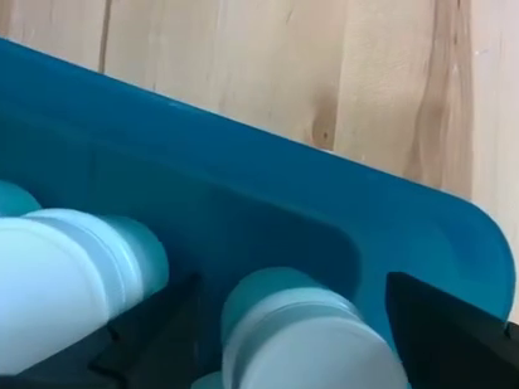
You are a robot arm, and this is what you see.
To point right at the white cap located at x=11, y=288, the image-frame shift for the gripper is up.
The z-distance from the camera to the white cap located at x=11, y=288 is 7.5 centimetres.
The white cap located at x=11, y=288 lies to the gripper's left.
